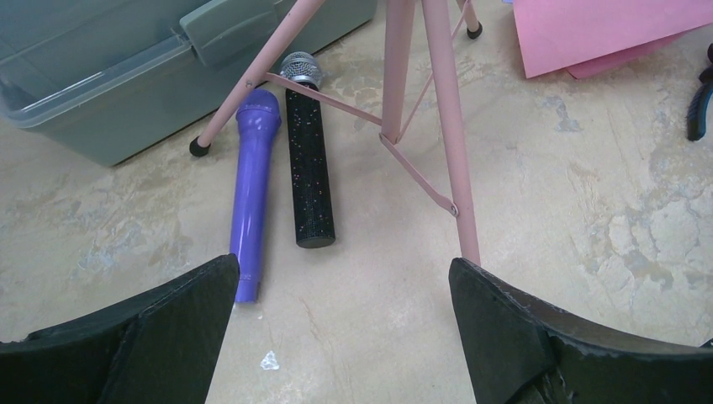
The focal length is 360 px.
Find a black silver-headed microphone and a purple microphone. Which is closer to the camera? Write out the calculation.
Black silver-headed microphone: pixel (315, 235), depth: about 34.7 cm
Purple microphone: pixel (258, 111), depth: about 39.2 cm
Compare the depths: 34.7 < 39.2
Answer: black silver-headed microphone
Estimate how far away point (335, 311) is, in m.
0.352
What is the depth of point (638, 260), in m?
0.364
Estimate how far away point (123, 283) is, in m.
0.367
